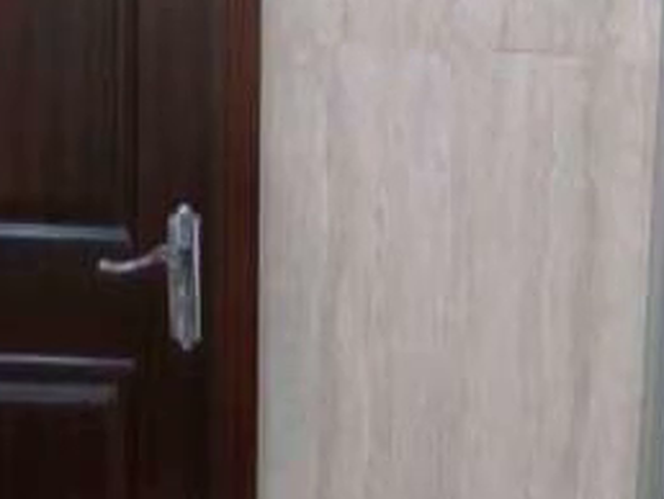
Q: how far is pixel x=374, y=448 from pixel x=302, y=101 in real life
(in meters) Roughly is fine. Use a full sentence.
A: Measured in 3D, the distance from pixel x=302, y=101 to pixel x=374, y=448 is 0.33 meters.
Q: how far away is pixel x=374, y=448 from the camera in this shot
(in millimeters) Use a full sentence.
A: Along the camera's viewing axis, pixel x=374, y=448 is 1030 millimeters out.
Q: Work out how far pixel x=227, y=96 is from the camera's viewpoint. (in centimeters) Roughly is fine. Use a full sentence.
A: The estimated depth of pixel x=227, y=96 from the camera is 100 centimeters.
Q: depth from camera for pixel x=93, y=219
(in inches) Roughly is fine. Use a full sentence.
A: Measured from the camera, pixel x=93, y=219 is 45 inches away.
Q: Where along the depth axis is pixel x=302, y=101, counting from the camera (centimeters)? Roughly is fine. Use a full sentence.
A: Pixel x=302, y=101 is at a depth of 101 centimeters.
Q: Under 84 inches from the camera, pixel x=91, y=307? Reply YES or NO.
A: YES
